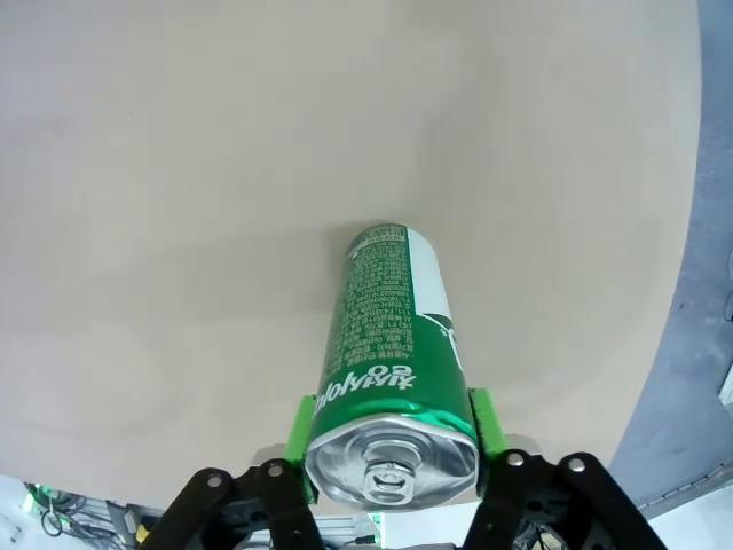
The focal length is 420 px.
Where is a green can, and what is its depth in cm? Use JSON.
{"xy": [393, 446], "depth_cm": 9.2}
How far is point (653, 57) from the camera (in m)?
0.15
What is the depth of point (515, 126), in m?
0.18
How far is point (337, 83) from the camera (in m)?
0.18
